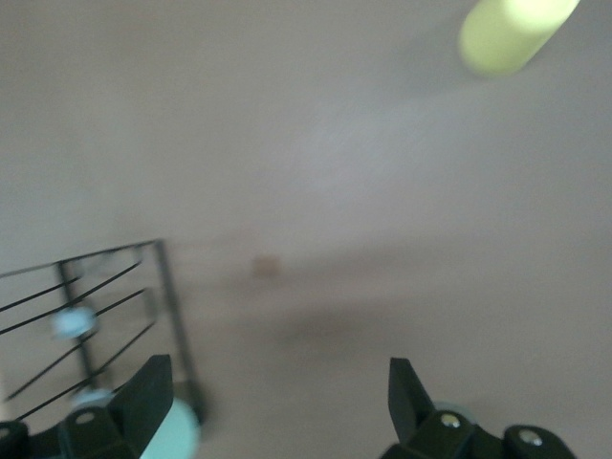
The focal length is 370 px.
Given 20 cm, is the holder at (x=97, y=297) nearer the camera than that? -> no
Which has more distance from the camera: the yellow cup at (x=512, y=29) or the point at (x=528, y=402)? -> point at (x=528, y=402)
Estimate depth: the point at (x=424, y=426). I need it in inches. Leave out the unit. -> 4
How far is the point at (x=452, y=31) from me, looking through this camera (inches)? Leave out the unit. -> 14
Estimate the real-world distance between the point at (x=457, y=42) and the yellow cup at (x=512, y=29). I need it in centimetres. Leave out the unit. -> 6
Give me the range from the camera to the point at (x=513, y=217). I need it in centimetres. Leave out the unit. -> 38
